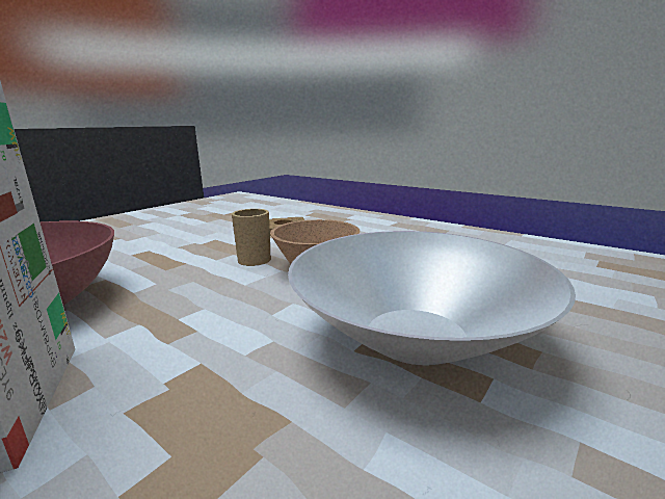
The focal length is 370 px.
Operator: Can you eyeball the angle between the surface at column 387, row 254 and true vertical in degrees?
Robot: 44
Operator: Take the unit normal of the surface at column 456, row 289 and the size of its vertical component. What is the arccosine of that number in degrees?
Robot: 41
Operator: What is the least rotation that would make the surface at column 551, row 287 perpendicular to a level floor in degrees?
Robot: 38
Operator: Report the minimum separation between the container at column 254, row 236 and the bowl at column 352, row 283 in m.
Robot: 0.121
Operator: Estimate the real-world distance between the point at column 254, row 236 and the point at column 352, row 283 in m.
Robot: 0.155
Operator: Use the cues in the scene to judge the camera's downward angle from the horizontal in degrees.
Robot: 19
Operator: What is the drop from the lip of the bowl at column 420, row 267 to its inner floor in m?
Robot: 0.054
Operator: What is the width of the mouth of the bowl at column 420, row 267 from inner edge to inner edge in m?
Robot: 0.185
